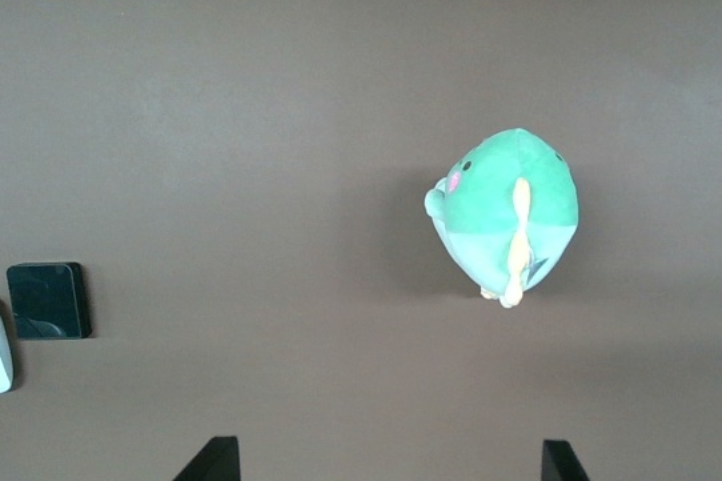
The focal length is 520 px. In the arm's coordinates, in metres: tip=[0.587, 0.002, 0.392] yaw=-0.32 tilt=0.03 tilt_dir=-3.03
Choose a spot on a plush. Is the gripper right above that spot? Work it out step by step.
Plush: pixel (509, 213)
Going straight down, the gripper lands at: (425, 273)
Gap right in the picture ≈ 0.065 m
Gap up in the picture ≈ 0.068 m
Picture right, in the arm's axes = (cos(yaw), sin(yaw)) = (cos(-0.32), sin(-0.32)) = (0.949, -0.315)
Picture up, in the arm's axes = (-sin(yaw), cos(yaw)) = (0.315, 0.949)
Move = gap right · picture right + gap up · picture up = 0.065 · (0.949, -0.315) + 0.068 · (0.315, 0.949) = (0.083, 0.044) m
New position = tip + move = (0.587, 0.002) + (0.083, 0.044) = (0.670, 0.046) m
Distance to move = √(0.083² + 0.044²) = 0.094 m
Lined up (within 0.02 m)? 0.094 ≥ 0.02, so no
